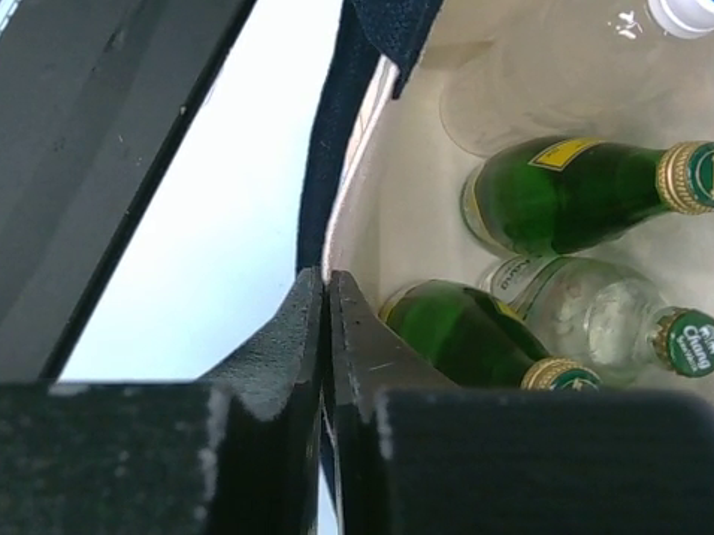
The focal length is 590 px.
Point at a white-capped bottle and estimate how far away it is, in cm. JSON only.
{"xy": [608, 41], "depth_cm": 23.6}
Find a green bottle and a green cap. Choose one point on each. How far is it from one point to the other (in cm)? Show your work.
Green bottle: pixel (551, 196), depth ≈ 29.0 cm
Green cap: pixel (690, 339), depth ≈ 23.0 cm
Gap across the image ≈ 6.8 cm
Depth gap = 29.0 - 23.0 = 6.0 cm
Total distance = √(gap across the image² + depth gap²) = √(6.8² + 6.0²) = 9.1 cm
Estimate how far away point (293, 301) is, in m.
0.119
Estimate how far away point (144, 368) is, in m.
0.363
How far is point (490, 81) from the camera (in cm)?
32.4
